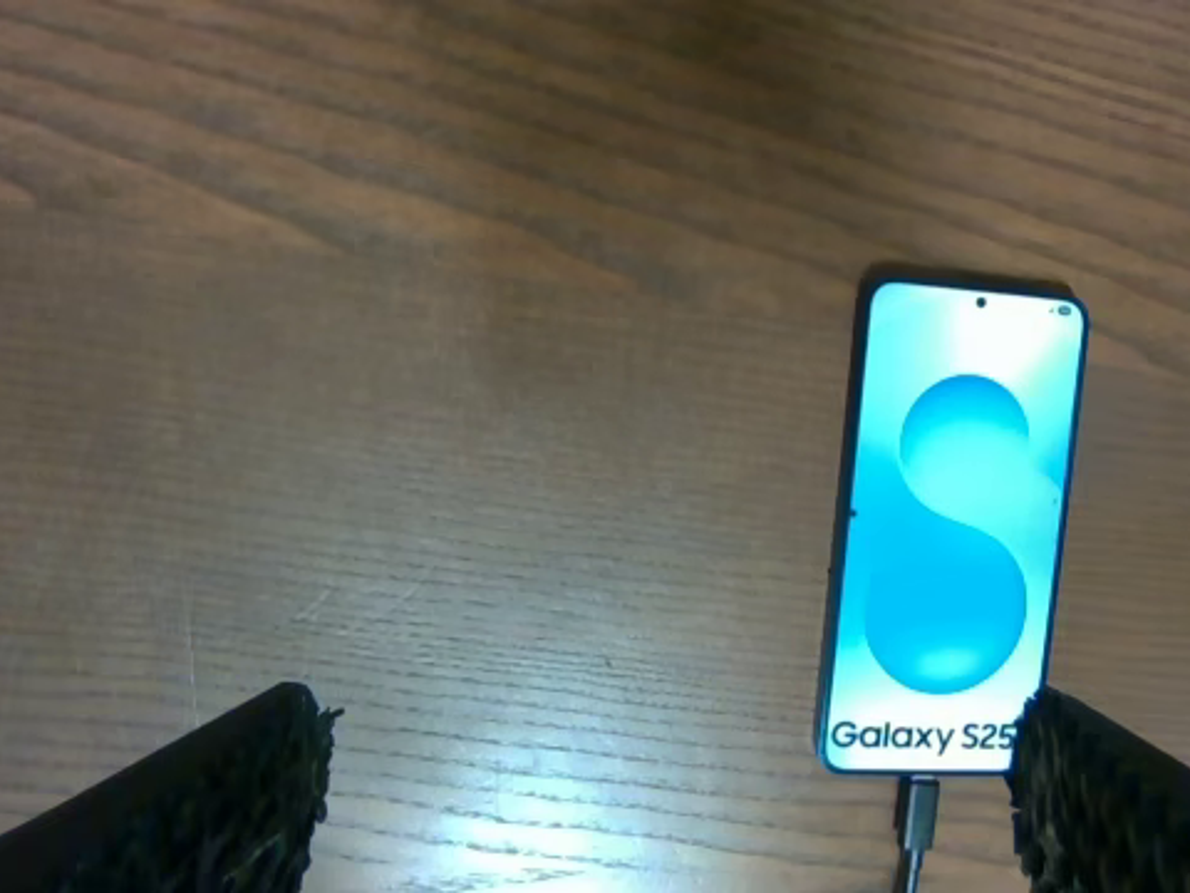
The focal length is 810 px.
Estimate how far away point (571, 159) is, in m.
0.24
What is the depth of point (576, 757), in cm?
25.1
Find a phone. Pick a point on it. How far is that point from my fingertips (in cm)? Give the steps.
Where the fingertips would meet: at (669, 733), depth ≈ 9.5 cm
Phone: at (973, 338), depth ≈ 25.1 cm
Ahead = object depth - fingertip depth = 25.1 - 9.5 = 15.6 cm
Right of the fingertips ≈ 9.3 cm
Down from the fingertips ≈ -6.8 cm
Distance = sqrt(ahead^2 + right^2 + down^2) = sqrt(15.6^2 + 9.3^2 + (-6.8)^2) = 19.4 cm
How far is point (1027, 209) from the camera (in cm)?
26.0
